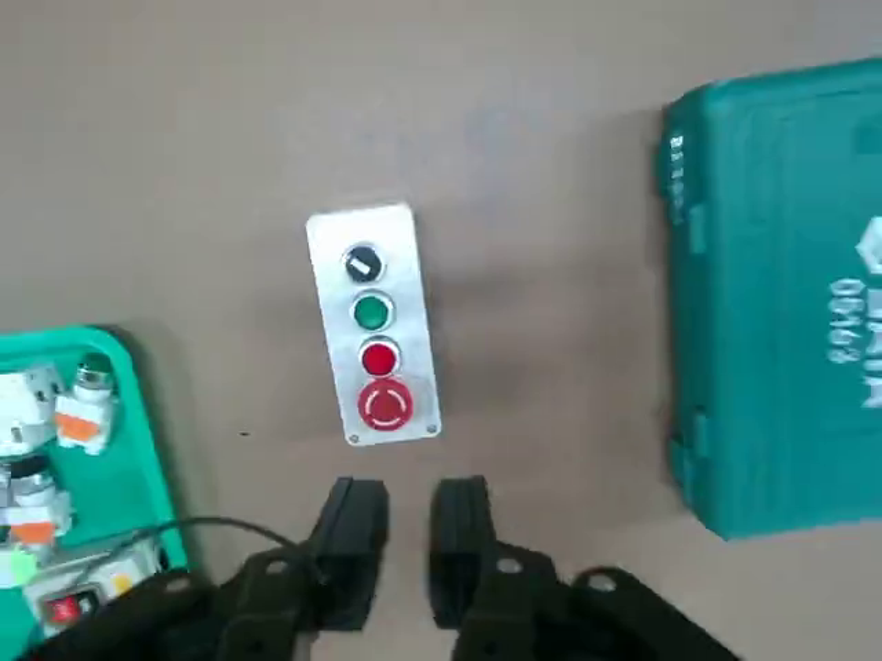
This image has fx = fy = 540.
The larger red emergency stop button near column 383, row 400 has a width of 3.7cm.
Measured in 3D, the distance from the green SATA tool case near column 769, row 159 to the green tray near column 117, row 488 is 57.6cm.
